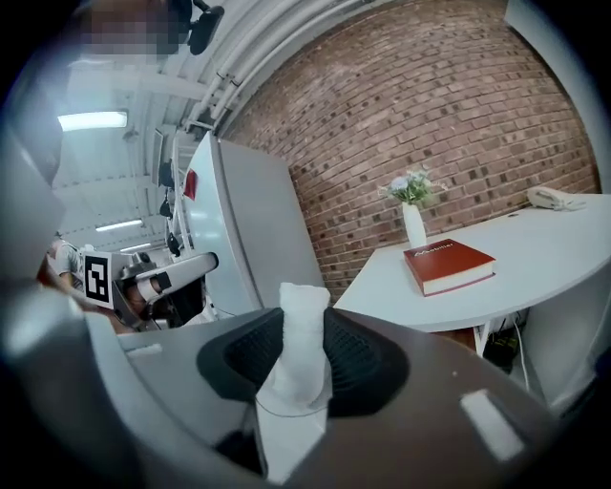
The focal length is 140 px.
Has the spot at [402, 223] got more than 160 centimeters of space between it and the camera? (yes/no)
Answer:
No
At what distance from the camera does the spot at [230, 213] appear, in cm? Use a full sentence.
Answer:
Measured from the camera, the spot at [230, 213] is 53.0 centimeters away.
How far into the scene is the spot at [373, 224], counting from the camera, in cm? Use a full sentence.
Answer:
Along the camera's viewing axis, the spot at [373, 224] is 76.9 centimeters out.
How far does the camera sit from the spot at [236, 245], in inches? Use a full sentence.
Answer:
The distance between the lens and the spot at [236, 245] is 20.3 inches.
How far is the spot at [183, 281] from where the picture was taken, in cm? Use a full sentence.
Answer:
Measured from the camera, the spot at [183, 281] is 13.6 centimeters away.
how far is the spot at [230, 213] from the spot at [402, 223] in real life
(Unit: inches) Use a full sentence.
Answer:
The spot at [402, 223] and the spot at [230, 213] are 32.4 inches apart.
